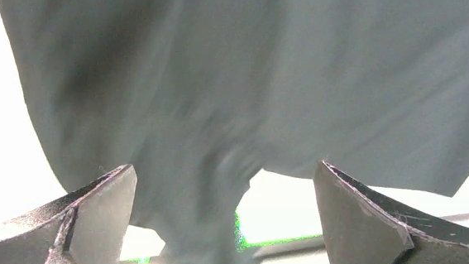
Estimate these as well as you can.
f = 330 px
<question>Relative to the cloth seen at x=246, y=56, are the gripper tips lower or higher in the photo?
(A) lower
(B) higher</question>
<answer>A</answer>
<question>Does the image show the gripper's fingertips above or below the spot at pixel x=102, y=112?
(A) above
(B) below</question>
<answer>B</answer>
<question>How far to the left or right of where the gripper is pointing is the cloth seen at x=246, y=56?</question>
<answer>right by 18 millimeters</answer>
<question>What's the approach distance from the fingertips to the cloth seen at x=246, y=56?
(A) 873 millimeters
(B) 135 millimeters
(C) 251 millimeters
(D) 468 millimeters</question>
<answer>B</answer>
